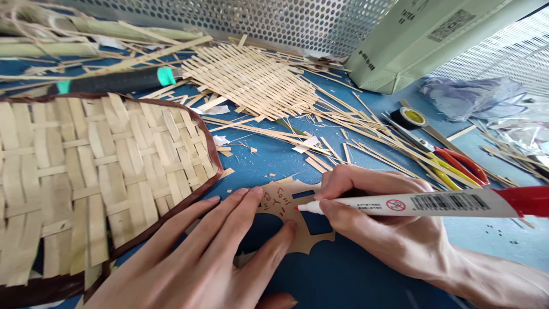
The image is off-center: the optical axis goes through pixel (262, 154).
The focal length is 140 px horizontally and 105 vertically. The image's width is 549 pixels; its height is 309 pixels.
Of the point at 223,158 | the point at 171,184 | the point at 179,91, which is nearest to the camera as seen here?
the point at 171,184

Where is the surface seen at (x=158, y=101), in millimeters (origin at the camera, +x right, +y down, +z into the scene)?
(-118, -80, 154)

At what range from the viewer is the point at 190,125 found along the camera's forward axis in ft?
0.507

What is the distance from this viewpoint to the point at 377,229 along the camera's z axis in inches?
3.32

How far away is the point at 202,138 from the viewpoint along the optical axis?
151 millimetres

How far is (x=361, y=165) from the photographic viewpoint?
20.4 centimetres

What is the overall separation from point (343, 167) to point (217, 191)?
0.124 metres

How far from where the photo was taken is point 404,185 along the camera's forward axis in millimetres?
93

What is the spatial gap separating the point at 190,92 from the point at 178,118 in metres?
0.084

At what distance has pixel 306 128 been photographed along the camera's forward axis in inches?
8.54

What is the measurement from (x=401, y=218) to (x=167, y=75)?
314 mm

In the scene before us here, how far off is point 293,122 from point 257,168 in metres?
0.118

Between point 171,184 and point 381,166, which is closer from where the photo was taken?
point 171,184

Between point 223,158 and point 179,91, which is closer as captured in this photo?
point 223,158

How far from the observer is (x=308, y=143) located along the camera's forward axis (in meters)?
0.197

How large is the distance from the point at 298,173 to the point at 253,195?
7.2cm

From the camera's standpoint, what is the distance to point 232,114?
20.0cm

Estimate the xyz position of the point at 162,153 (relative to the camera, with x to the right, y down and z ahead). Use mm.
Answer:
(-104, -2, 140)

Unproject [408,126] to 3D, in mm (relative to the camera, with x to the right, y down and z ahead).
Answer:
(307, -80, 283)

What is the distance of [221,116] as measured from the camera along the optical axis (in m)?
0.193

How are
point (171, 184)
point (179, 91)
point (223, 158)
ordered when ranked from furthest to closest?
point (179, 91) > point (223, 158) > point (171, 184)

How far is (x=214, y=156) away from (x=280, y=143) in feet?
0.303
